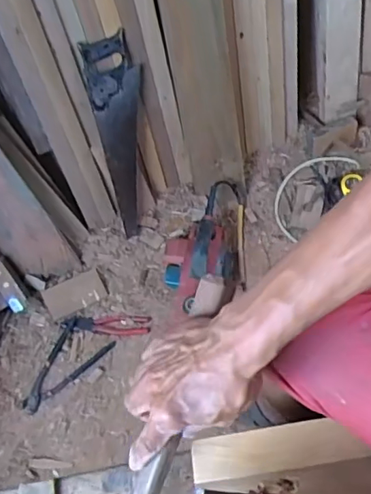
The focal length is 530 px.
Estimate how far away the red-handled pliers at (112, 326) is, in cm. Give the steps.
Opposite edges: (62, 325), (151, 325)
Real span across the view ≈ 20.1 cm
Apparent span = 151 - 62 = 89 px
Depth = focal length × real span / apparent span = 530 × 20.1 / 89 = 119.7 cm
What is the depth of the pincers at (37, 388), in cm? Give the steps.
Opposite edges: (28, 413), (114, 341)
Real span across the view ≈ 24.4 cm
Apparent span = √((114 - 28)² + (413 - 341)²) = 112 px
Depth = focal length × real span / apparent span = 530 × 24.4 / 112 = 115.5 cm
